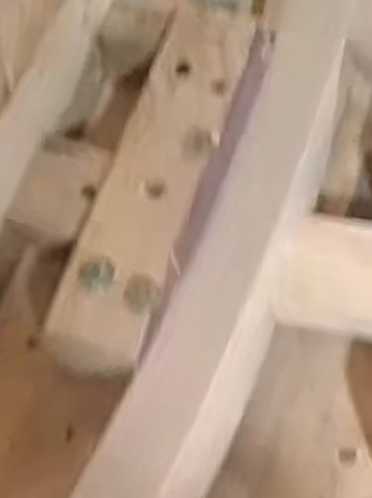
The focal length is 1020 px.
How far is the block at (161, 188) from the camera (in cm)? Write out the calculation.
Opposite edges: (212, 7), (79, 371)
True size ≈ 21.7 cm
Size in the image = √((212 − 79)² + (371 − 7)²) = 388 px
Depth = focal length × true size ÷ size in the image = 1020 × 21.7 ÷ 388 = 57.0 cm
